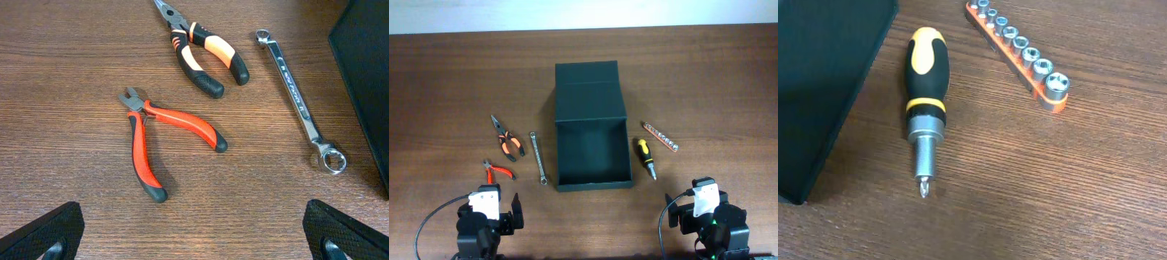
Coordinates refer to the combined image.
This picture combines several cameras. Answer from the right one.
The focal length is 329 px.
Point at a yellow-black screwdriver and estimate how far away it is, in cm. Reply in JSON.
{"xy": [926, 91], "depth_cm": 20.1}
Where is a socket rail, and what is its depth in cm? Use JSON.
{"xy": [1016, 47], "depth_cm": 23.6}
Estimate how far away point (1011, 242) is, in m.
0.19
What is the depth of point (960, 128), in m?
0.22
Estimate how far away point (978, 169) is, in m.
0.21
